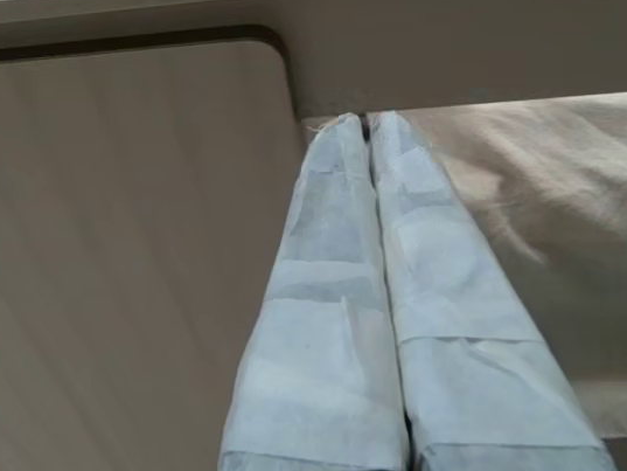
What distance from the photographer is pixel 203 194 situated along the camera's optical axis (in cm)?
49.4

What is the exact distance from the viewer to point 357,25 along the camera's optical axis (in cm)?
40.9

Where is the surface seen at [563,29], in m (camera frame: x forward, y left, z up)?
(0.408, -0.136, 0.112)

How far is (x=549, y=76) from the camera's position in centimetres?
43.3

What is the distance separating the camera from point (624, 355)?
742 millimetres

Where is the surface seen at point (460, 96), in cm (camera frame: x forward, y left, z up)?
(44.6, -8.7, 8.3)

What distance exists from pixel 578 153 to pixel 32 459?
626mm

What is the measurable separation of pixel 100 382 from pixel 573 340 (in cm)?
44.3

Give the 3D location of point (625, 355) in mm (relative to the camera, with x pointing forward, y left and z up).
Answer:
(741, -300, -114)

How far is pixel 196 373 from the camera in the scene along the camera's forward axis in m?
0.658

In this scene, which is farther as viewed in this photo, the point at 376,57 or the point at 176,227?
the point at 176,227

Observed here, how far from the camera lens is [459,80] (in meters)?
0.437

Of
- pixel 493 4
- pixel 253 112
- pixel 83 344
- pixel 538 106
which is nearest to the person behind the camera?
pixel 493 4

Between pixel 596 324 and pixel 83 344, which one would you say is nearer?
pixel 83 344

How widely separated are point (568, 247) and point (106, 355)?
16.59 inches

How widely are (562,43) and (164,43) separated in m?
0.220

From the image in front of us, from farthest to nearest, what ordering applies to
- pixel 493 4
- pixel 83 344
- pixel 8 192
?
pixel 83 344 > pixel 8 192 > pixel 493 4

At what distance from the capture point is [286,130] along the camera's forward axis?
452 mm

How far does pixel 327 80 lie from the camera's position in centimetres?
43.9

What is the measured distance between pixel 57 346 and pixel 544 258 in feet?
1.437

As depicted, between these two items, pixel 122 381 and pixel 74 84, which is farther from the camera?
pixel 122 381

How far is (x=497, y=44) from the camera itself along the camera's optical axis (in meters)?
0.416
